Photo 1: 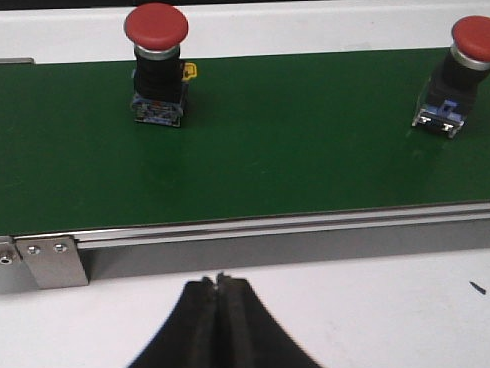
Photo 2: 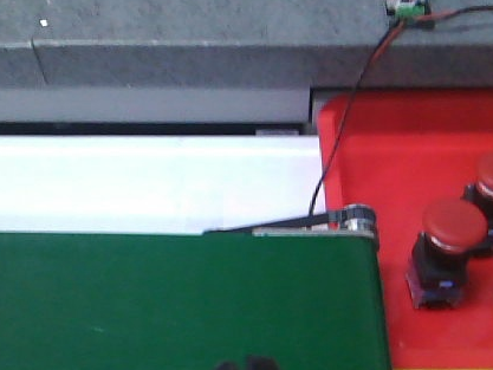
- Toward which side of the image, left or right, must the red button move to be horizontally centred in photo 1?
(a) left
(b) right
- b
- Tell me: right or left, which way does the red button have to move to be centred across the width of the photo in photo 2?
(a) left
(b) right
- a
